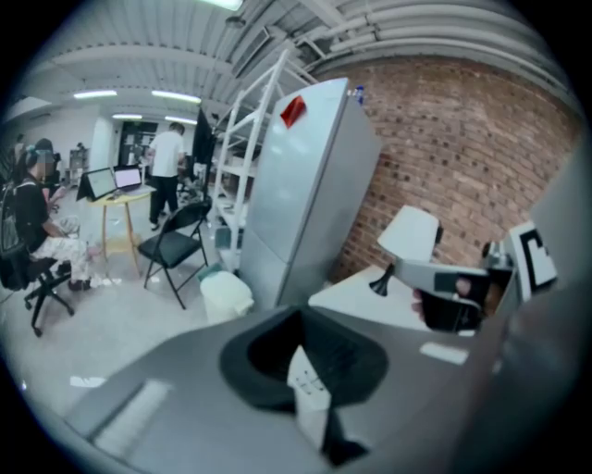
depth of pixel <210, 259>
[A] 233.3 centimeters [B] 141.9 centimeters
B
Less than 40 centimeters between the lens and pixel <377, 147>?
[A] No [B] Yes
A
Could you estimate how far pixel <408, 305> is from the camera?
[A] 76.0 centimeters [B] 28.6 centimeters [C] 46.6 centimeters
C
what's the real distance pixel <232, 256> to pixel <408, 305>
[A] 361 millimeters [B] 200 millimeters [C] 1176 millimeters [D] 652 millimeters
C
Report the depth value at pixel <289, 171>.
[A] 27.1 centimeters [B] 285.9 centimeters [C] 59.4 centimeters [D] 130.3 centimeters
C
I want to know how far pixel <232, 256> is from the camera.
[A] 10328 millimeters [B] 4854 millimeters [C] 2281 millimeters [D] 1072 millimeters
D
